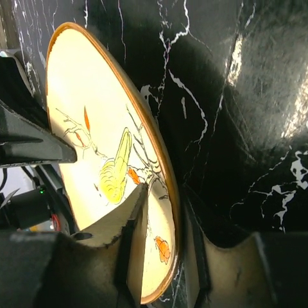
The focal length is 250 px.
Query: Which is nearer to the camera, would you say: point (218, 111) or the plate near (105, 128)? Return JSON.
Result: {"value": "point (218, 111)"}
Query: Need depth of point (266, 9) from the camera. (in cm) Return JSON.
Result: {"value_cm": 8.6}
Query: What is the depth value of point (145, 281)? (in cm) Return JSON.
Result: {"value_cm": 17.4}
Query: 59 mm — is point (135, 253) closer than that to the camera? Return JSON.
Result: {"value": false}
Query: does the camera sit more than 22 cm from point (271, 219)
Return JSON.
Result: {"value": false}
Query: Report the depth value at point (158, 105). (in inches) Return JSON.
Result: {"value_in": 5.9}
